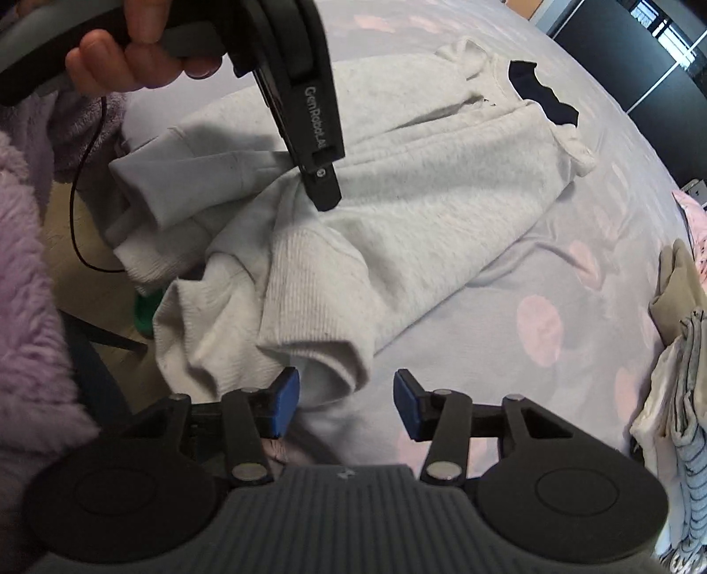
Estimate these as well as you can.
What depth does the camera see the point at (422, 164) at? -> 23.6 cm
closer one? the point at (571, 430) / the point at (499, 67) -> the point at (571, 430)
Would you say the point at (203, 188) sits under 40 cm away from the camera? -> yes
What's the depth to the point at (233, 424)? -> 7.4 cm
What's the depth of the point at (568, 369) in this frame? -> 28.0 cm
